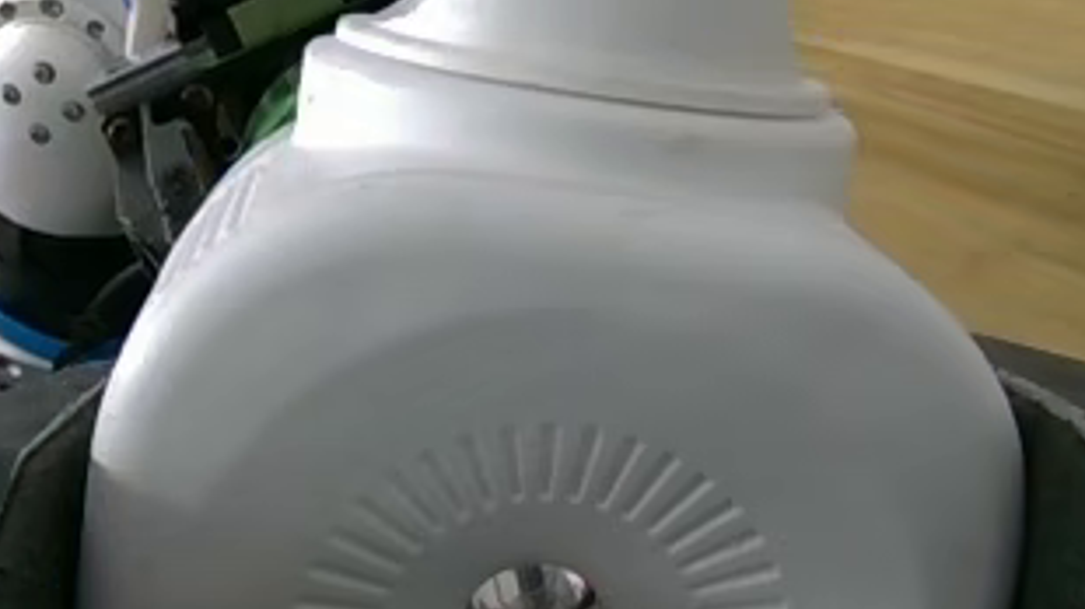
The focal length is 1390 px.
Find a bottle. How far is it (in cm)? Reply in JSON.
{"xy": [554, 498], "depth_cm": 8.0}
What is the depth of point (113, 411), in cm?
8.1
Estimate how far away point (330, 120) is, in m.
0.088
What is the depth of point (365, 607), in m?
0.081
